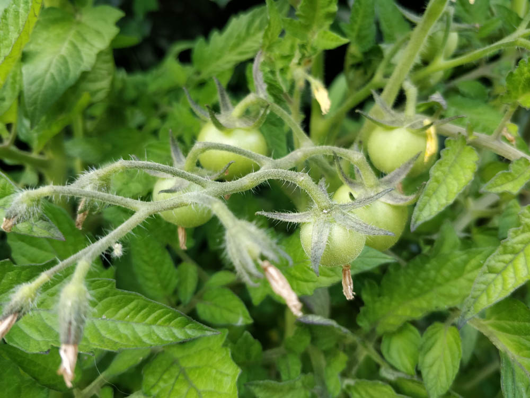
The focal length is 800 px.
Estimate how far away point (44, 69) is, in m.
0.231
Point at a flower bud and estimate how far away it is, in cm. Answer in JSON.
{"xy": [71, 325], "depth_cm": 15.5}
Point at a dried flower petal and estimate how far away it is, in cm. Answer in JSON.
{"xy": [282, 287], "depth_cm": 15.5}
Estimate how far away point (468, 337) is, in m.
0.235
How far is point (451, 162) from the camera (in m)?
0.194
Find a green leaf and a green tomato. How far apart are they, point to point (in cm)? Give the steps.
Green leaf: at (107, 322), depth ≈ 18.6 cm
Green tomato: at (377, 218), depth ≈ 19.5 cm
Offset across the image ≈ 6.8 cm
Depth offset = 19.5 - 18.6 = 0.9 cm
Total distance = sqrt(offset across the image^2 + depth offset^2) = sqrt(6.8^2 + 0.9^2) = 6.9 cm
